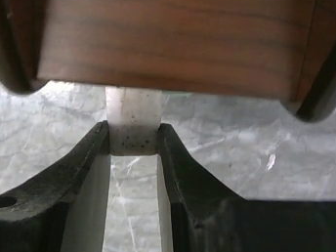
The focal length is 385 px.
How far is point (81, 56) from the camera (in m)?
0.096
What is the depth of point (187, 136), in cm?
19.8
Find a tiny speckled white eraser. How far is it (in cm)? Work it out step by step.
Location: (135, 117)
Edges: (107, 121), (159, 121)
Size in pixels = 159 - 107 = 52 px
Physical size ~ 1.9 cm
Depth = focal length * physical size / size in pixels = 385 * 1.9 / 52 = 14.1 cm
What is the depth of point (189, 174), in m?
0.094
